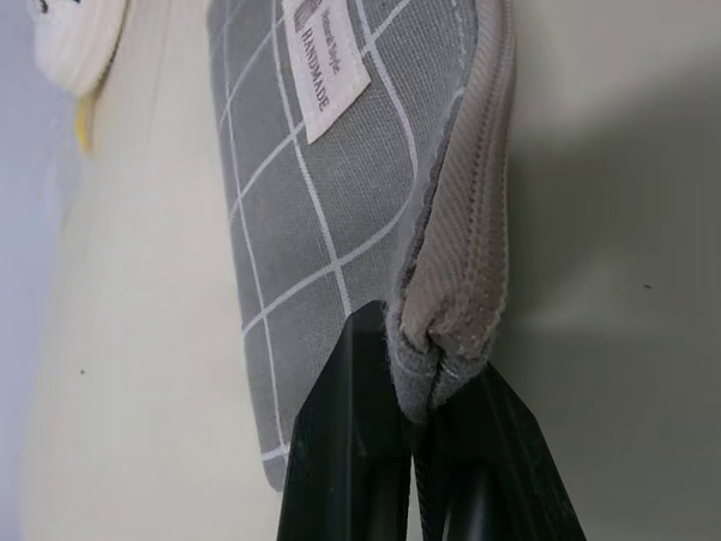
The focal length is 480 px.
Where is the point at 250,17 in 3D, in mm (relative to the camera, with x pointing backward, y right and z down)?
(-179, -42, -96)

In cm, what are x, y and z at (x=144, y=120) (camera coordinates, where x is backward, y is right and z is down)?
(-34.9, -16.0, -11.2)

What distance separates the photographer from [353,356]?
6.8 cm

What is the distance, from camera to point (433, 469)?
0.208 feet

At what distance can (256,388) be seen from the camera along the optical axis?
0.491 feet

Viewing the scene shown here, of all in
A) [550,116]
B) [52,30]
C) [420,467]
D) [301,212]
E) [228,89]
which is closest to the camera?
[420,467]

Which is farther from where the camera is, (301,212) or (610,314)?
(301,212)

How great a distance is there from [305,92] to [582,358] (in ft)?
0.339

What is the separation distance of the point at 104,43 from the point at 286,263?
44.7cm

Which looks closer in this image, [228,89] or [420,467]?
[420,467]

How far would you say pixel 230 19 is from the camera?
0.195 metres

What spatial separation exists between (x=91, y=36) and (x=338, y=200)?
0.463 m

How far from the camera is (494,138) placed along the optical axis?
80 millimetres

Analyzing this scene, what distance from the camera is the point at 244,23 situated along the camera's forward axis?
0.600 feet

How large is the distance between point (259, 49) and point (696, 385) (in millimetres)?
163

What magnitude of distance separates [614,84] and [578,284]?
0.035 m

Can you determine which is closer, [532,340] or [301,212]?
[532,340]

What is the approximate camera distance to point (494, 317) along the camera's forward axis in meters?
0.066

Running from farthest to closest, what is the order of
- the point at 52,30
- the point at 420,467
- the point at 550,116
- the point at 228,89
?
the point at 52,30 > the point at 228,89 > the point at 550,116 > the point at 420,467

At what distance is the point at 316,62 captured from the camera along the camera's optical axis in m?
0.136

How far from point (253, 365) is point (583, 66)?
121mm

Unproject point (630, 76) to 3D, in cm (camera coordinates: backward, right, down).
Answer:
(-8.0, 4.6, -3.3)

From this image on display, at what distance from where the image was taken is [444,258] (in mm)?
66
